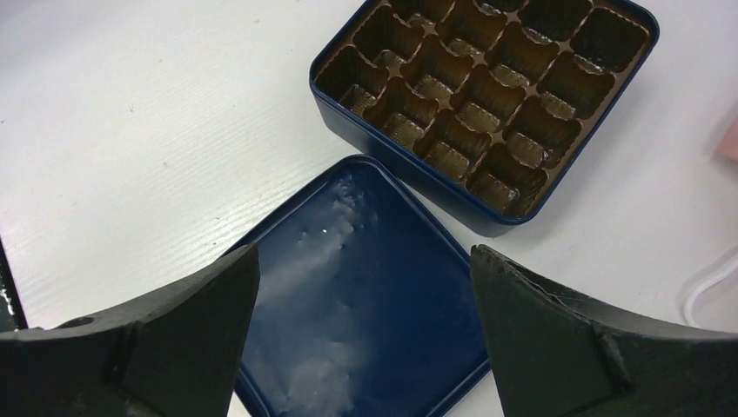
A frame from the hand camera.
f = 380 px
<question>Q: how far are the fingertips from the blue lid, in cm?</question>
<answer>14.8 cm</answer>
